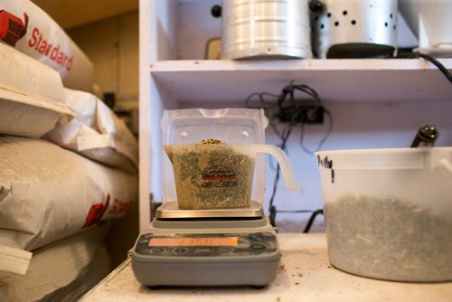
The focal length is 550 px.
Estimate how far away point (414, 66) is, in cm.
84.3
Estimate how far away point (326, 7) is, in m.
0.882
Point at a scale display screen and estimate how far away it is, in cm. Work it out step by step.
Pixel: (193, 241)
Edges: (149, 241), (238, 241)
Apparent span = 238 - 149 = 89 px
Actual span ≈ 10.8 cm
Depth = focal length · actual span / apparent span = 550 · 10.8 / 89 = 66.7 cm
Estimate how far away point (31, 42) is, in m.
0.806
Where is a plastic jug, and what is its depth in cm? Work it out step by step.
Pixel: (220, 174)
Edges: (174, 177), (291, 168)
Apparent span = √((291 - 174)² + (177 - 168)²) = 117 px
Actual span ≈ 15.7 cm
Depth = focal length · actual span / apparent span = 550 · 15.7 / 117 = 73.8 cm
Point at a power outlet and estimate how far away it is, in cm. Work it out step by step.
Pixel: (302, 114)
Edges: (277, 115), (324, 114)
Apparent span = √((324 - 277)² + (115 - 114)²) = 47 px
Actual span ≈ 9.2 cm
Depth = focal length · actual span / apparent span = 550 · 9.2 / 47 = 107.7 cm
